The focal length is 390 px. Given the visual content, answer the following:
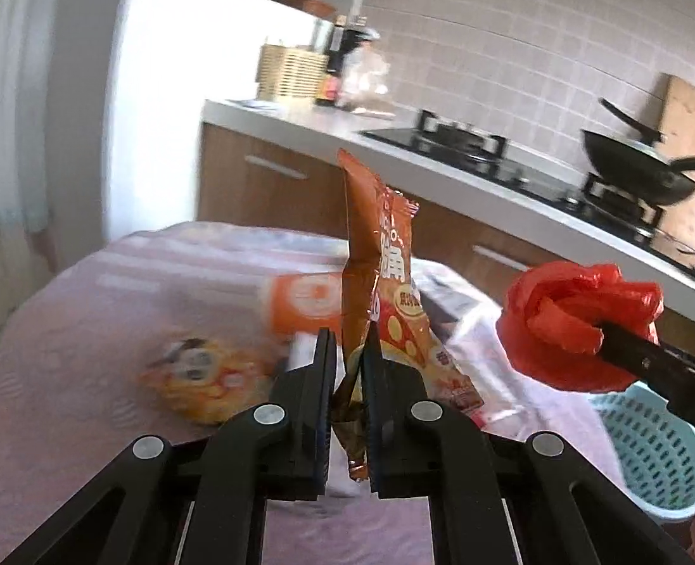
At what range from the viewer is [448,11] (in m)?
0.935

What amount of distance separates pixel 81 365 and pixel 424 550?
27.3 cm

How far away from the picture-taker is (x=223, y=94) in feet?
2.527

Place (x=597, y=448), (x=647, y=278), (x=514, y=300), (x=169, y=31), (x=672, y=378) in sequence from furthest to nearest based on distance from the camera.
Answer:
1. (x=169, y=31)
2. (x=647, y=278)
3. (x=597, y=448)
4. (x=514, y=300)
5. (x=672, y=378)

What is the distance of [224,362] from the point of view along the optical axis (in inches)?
10.84

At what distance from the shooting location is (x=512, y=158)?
3.315 ft

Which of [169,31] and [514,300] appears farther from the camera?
[169,31]

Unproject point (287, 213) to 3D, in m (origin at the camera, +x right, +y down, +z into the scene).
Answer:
(-0.119, -0.136, 0.756)

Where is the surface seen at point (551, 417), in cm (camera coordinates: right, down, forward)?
(19.8, 13.7, 32.9)

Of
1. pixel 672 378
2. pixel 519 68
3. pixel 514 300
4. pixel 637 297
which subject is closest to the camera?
pixel 672 378

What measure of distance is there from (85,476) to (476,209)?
587 mm

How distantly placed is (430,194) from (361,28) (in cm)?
69.9

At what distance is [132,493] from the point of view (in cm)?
5.4

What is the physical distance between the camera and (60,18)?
53.8 cm

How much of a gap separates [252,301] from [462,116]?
0.958 m

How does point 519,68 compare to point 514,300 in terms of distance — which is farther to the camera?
point 519,68

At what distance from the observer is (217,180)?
2.667 ft

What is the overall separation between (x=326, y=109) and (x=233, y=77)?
28.5 centimetres

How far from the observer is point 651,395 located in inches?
18.39

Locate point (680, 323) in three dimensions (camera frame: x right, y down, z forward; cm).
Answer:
(56.1, 8.8, 47.9)

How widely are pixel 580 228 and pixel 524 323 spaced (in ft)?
1.426

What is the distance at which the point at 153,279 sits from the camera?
0.348m
